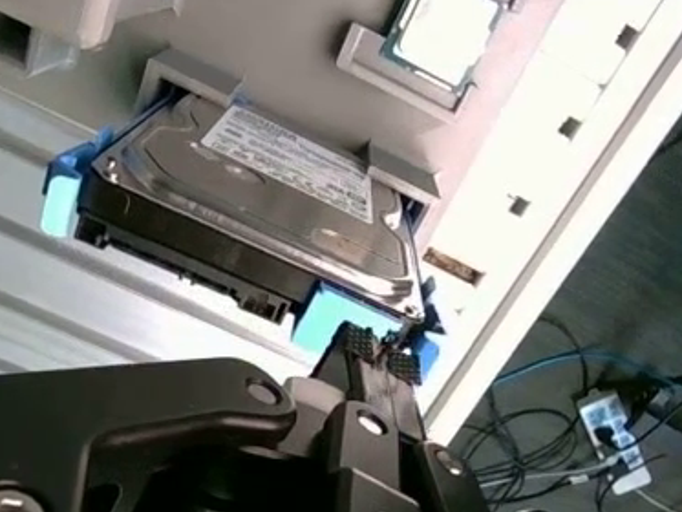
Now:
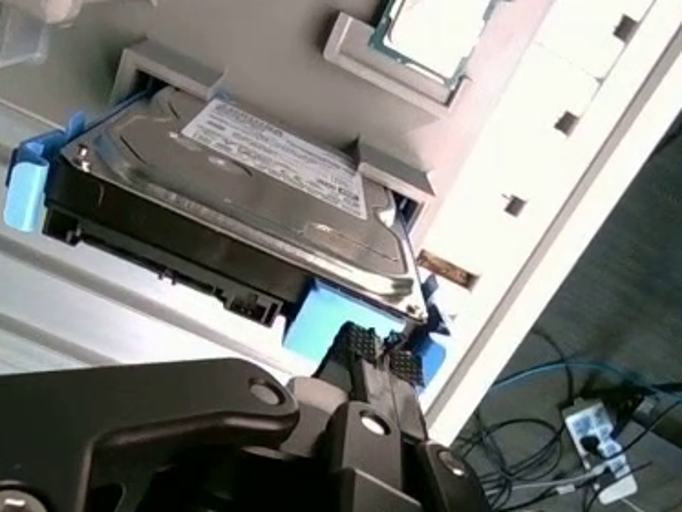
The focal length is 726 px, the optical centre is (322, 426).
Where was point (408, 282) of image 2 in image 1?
[408, 284]
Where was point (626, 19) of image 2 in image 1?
[627, 28]
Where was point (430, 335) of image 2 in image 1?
[426, 334]
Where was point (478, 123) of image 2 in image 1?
[484, 127]
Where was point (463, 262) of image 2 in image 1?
[468, 260]
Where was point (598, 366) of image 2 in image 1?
[613, 357]
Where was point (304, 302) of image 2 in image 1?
[310, 302]
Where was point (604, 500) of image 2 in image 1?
[617, 490]
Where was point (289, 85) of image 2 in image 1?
[304, 90]
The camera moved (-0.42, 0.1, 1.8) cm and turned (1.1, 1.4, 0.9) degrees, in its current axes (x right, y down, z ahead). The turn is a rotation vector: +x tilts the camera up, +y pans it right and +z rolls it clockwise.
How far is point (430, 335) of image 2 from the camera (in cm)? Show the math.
In image 1: (426, 334)
Lens distortion: small
Without the rotation = (426, 334) rotated by (-1.1, -1.4, -0.9) degrees = (406, 347)
Disparity in x = 406 - 430 = -24 px
Pixels from centre = 406 - 322 = 84 px
Depth = (focal length * move right - pixels from centre * move ahead) / disparity = (726 * (-0.42) - 84 * 1.8) / (-24) = (-304.92 - 151.2) / (-24) = -456.12 / (-24) = 19.0 cm
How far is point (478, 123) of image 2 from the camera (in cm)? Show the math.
In image 1: (484, 127)
Lens distortion: small
Without the rotation = (484, 127) rotated by (-1.1, -1.4, -0.9) degrees = (460, 142)
Disparity in y = 142 - 123 = 19 px
Pixels from centre = 142 - 426 = -284 px
Depth = (focal length * move down - pixels from centre * move ahead) / disparity = (726 * 0.1 - (-284) * 1.8) / 19 = (72.6 - (-511.2)) / 19 = 583.8 / 19 = 30.7 cm
